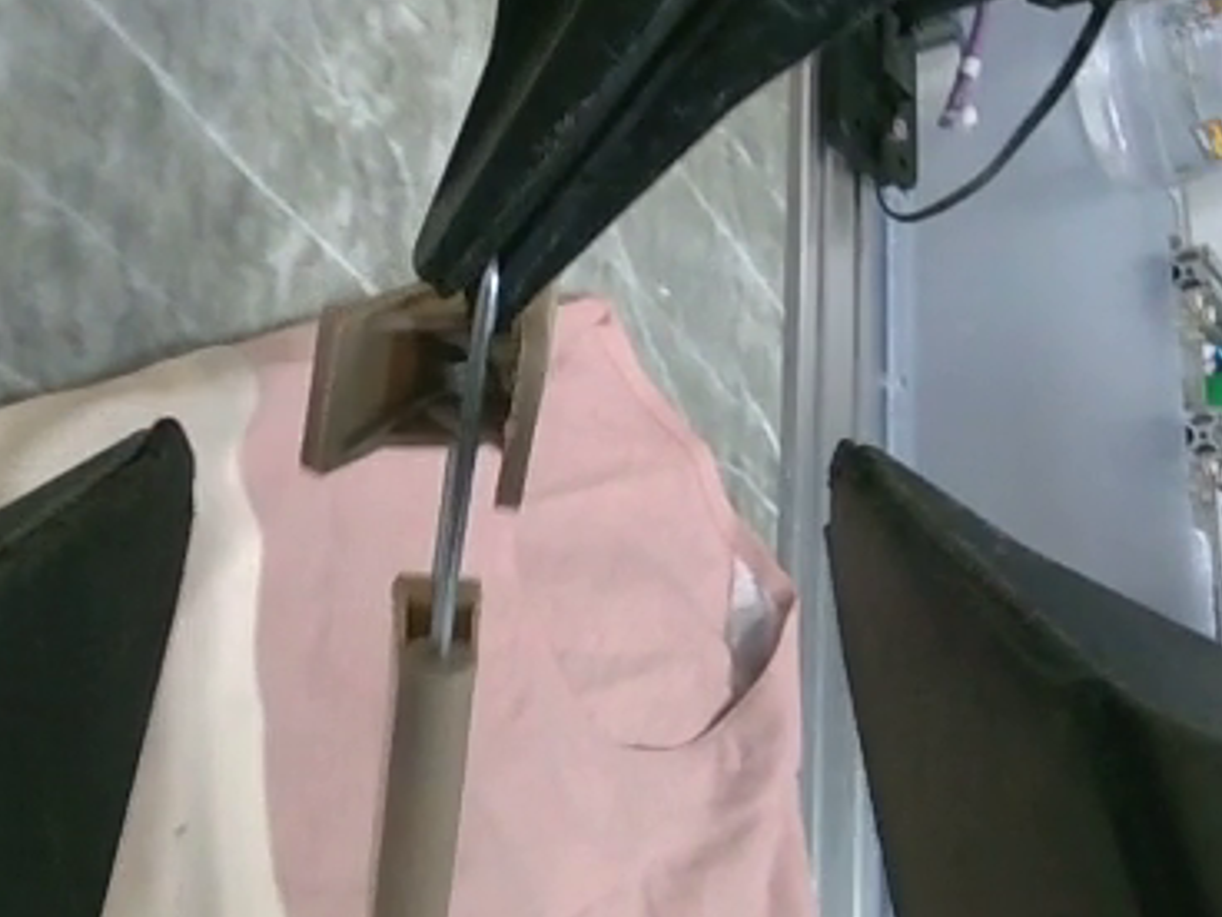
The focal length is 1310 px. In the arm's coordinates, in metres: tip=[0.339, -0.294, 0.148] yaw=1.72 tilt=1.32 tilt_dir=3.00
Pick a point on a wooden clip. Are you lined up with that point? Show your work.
Wooden clip: at (390, 353)
Going straight down, the gripper lands at: (464, 475)
Gap right in the picture: about -0.008 m
Gap up in the picture: about 0.014 m
Picture right, in the arm's axes = (cos(yaw), sin(yaw)) = (cos(1.72), sin(1.72)) = (-0.149, 0.989)
Picture up, in the arm's axes = (-sin(yaw), cos(yaw)) = (-0.989, -0.149)
Move = gap right * picture right + gap up * picture up = -0.008 * (-0.149, 0.989) + 0.014 * (-0.989, -0.149) = (-0.013, -0.010) m
New position = tip + move = (0.339, -0.294) + (-0.013, -0.010) = (0.326, -0.304) m
Distance to move = sqrt((-0.013)^2 + (-0.010)^2) = 0.016 m
Lined up (within 0.02 m)? 0.016 < 0.02, so yes
